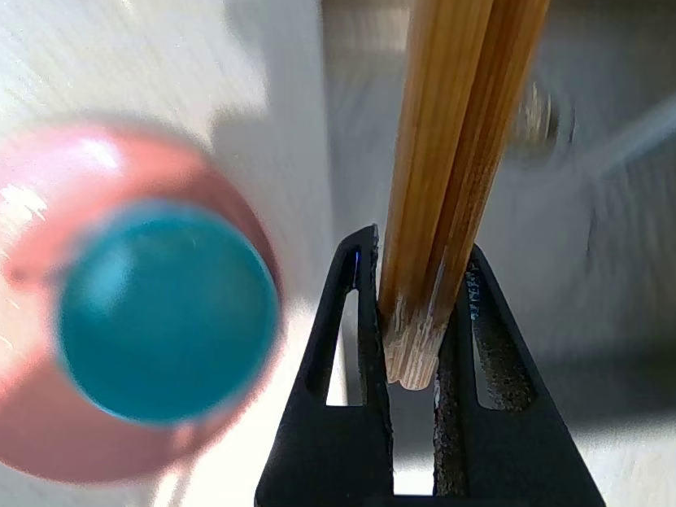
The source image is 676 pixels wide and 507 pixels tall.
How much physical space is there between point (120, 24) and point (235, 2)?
0.071 metres

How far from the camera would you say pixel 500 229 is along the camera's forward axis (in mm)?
575

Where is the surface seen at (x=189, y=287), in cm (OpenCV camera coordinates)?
(-8.2, 1.9, 29.8)

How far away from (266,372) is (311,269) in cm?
7.0

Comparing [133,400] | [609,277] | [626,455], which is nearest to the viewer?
[133,400]

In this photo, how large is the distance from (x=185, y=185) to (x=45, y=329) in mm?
116

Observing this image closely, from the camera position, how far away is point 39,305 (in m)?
0.309

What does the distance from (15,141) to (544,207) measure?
1.634 feet

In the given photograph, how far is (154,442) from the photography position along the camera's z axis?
313 mm

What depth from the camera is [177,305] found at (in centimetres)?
29.6

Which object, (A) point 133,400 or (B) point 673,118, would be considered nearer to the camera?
(A) point 133,400

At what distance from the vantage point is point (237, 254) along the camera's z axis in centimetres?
29.6

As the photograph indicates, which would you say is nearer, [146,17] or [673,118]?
[146,17]

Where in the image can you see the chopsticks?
(456, 133)

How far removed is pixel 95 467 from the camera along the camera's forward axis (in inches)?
11.91

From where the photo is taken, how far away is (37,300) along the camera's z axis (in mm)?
309

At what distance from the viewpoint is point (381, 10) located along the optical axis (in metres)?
0.537

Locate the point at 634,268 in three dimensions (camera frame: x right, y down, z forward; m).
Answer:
(0.341, 0.017, 0.598)
